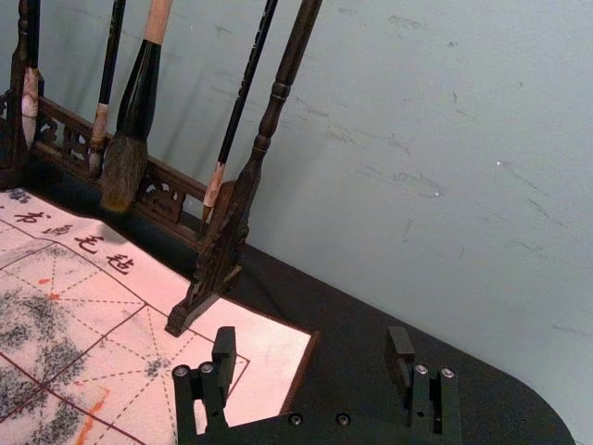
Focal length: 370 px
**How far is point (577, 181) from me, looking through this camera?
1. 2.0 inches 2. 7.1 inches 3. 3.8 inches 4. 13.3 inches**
4

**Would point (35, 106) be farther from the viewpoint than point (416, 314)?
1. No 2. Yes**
1

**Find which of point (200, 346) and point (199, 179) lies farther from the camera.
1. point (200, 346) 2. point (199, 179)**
2

